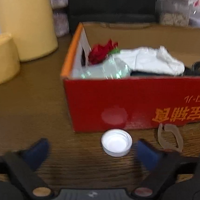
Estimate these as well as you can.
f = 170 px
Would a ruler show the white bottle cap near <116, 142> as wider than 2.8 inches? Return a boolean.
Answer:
False
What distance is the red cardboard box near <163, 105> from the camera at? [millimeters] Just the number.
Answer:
163
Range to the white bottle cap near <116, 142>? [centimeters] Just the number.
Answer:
16.8
